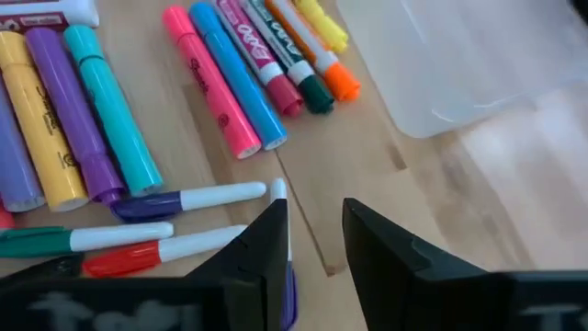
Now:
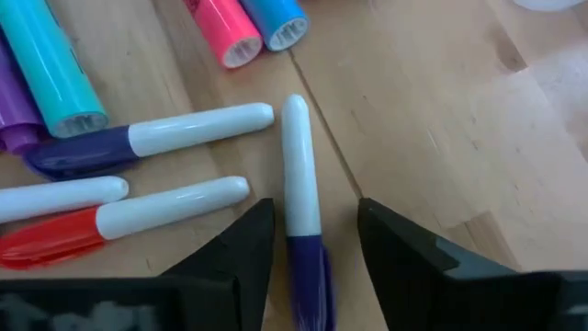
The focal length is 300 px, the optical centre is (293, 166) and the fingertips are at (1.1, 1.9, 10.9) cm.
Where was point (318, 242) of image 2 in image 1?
[290, 266]
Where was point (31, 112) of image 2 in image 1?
[120, 181]
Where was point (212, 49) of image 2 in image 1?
[231, 149]
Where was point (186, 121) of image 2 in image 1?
[214, 190]
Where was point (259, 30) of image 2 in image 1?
[260, 140]
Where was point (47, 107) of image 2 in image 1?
[134, 178]
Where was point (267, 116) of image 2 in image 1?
[262, 189]
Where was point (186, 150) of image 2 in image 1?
[211, 208]
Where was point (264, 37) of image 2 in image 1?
[262, 143]
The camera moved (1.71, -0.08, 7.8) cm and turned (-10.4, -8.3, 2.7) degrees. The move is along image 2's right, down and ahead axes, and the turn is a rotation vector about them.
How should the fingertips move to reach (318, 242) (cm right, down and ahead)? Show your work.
In image 1: (290, 266)
Lens distortion: small
With the camera's turn undone = (290, 266) rotated by (10.4, 8.3, -2.7) degrees = (336, 208)
Parallax in y = 208 − 242 = -34 px
Pixels from centre = 208 − 166 = 42 px
Depth = (focal length × move down − pixels from centre × move ahead) / parallax = (300 × (-0.08) − 42 × 7.8) / (-34) = (-24 − 327.6) / (-34) = -351.6 / (-34) = 10.3 cm
Right of the camera = (x − centre x) × depth / focal length = (318 − 293) × 10.3 / 300 = 0.9 cm
Down from the camera = (y − centre y) × depth / focal length = (242 − 166) × 10.3 / 300 = 2.6 cm
Offset = (right, down, depth) − fingertips = (0.9, 2.6, 10.3) − (1.1, 1.9, 10.9) = (-0.2, 0.7, -0.6) cm
Would the fingertips close on that exact spot? yes
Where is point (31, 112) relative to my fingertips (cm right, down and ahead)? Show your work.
In image 1: (120, 181)
Lens distortion: small
With the camera's turn undone = (120, 181) rotated by (10.4, 8.3, -2.7) degrees = (173, 134)
Parallax in x = 173 − 31 = 142 px
Pixels from centre = 173 − 293 = -120 px
Depth = (focal length × move right − pixels from centre × move ahead) / parallax = (300 × 1.71 − (-120) × 7.8) / 142 = (513 − (-936)) / 142 = 1449 / 142 = 10.2 cm
Right of the camera = (x − centre x) × depth / focal length = (31 − 293) × 10.2 / 300 = -8.9 cm
Down from the camera = (y − centre y) × depth / focal length = (112 − 166) × 10.2 / 300 = -1.8 cm
Offset = (right, down, depth) − fingertips = (-8.9, -1.8, 10.2) − (1.1, 1.9, 10.9) = (-10.0, -3.7, -0.7) cm
Would the fingertips close on that exact spot? no
